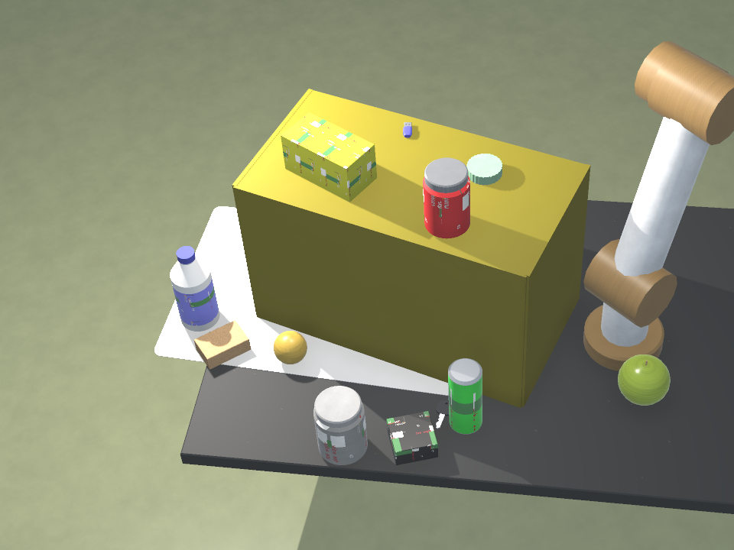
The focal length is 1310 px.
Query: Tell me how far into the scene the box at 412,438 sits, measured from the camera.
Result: It's roughly 6.7 feet from the lens.
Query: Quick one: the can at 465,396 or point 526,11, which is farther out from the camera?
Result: My answer is point 526,11.
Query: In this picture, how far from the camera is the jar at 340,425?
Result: That's 6.5 feet.
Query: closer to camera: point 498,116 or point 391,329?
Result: Point 391,329, I think.
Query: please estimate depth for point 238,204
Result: Roughly 6.8 feet.
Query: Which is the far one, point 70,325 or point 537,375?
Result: I think point 70,325.
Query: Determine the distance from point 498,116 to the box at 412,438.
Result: roughly 5.8 feet
